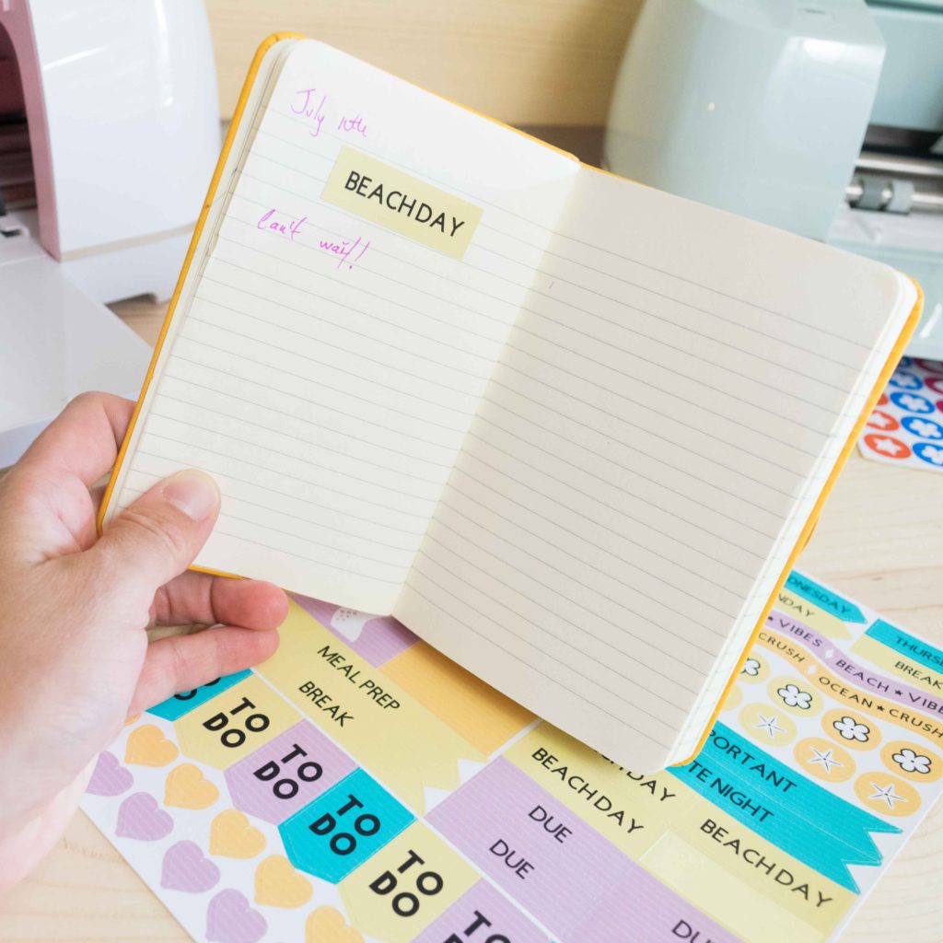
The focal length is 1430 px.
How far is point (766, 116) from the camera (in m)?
0.49
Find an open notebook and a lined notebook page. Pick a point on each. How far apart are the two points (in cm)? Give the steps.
Open notebook: pixel (505, 398), depth: about 39.2 cm
Lined notebook page: pixel (645, 462), depth: about 37.2 cm
Gap in the image plane: about 4.0 cm
Depth gap = 39.2 - 37.2 = 2.0 cm
Total distance = sqrt(gap in the image plane^2 + depth gap^2) = sqrt(4.0^2 + 2.0^2) = 4.5 cm
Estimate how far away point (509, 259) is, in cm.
38.0
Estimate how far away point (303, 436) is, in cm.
38.7
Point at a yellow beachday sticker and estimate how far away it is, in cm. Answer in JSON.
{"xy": [401, 202], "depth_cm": 36.9}
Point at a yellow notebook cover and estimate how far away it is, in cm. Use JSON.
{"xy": [456, 220], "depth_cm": 37.3}
